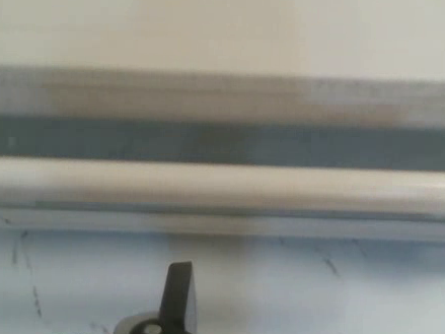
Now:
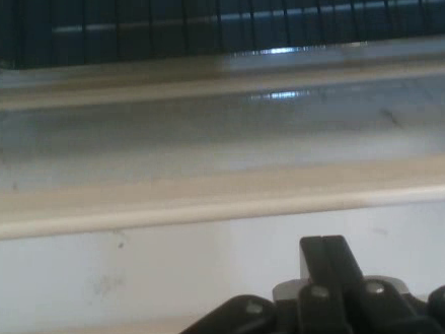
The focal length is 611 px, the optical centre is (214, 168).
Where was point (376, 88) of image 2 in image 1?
[319, 238]
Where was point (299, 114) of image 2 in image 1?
[257, 252]
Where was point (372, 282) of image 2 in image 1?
on the gripper
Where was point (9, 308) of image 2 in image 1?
out of view
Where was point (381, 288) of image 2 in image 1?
on the gripper
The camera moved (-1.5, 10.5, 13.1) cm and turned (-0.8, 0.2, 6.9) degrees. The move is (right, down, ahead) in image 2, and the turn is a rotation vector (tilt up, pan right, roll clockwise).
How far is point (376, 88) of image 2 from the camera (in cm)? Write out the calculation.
Match in image 1: (319, 238)
Lens distortion: small
Without the rotation = (319, 238) rotated by (0.8, -0.2, -6.9) degrees = (324, 216)
Parallax in y = 216 - 88 = 128 px
Pixels from centre = 216 - 168 = 48 px
Depth = (focal length * move down - pixels from centre * move ahead) / parallax = (611 * 10.5 - 48 * 13.1) / 128 = (6415.5 - 628.8) / 128 = 5786.7 / 128 = 45.2 cm
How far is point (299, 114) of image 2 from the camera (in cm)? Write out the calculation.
Match in image 1: (257, 252)
Lens distortion: small
Without the rotation = (257, 252) rotated by (0.8, -0.2, -6.9) degrees = (264, 238)
Parallax in y = 238 - 114 = 124 px
Pixels from centre = 238 - 168 = 70 px
Depth = (focal length * move down - pixels from centre * move ahead) / parallax = (611 * 10.5 - 70 * 13.1) / 124 = (6415.5 - 917) / 124 = 5498.5 / 124 = 44.3 cm
